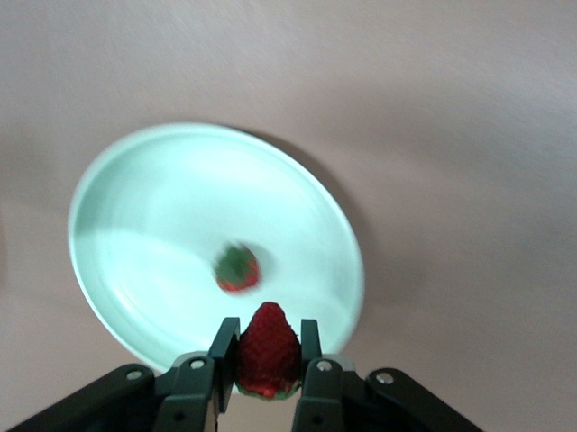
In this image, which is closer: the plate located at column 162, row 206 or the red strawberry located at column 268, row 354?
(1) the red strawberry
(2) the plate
(1)
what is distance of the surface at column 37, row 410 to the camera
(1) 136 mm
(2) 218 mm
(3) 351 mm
(3)
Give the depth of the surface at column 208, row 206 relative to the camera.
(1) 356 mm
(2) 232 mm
(2)
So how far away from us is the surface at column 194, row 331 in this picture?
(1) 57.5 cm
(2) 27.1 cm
(2)
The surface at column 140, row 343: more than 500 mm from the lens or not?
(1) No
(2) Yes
(1)
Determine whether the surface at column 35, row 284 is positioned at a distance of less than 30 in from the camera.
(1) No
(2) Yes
(2)
